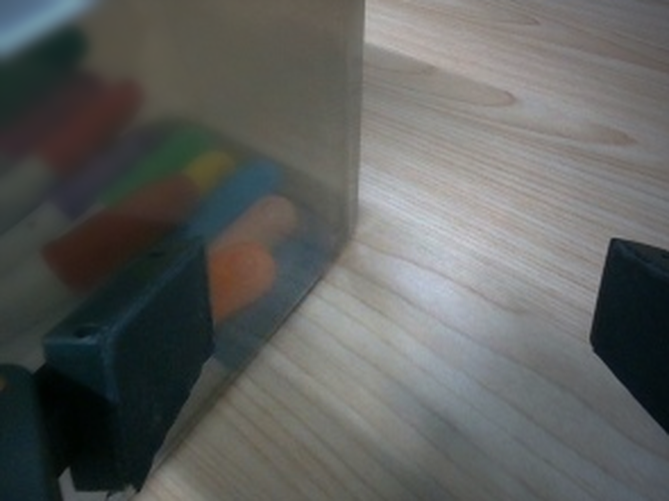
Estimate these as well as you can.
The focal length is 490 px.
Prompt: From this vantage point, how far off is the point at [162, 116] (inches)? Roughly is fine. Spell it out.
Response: four inches

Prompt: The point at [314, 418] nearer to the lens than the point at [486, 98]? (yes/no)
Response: yes

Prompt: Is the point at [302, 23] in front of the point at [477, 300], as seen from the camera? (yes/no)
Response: yes

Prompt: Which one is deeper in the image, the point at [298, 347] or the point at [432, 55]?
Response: the point at [432, 55]

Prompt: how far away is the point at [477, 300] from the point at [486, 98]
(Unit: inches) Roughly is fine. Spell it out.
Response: four inches

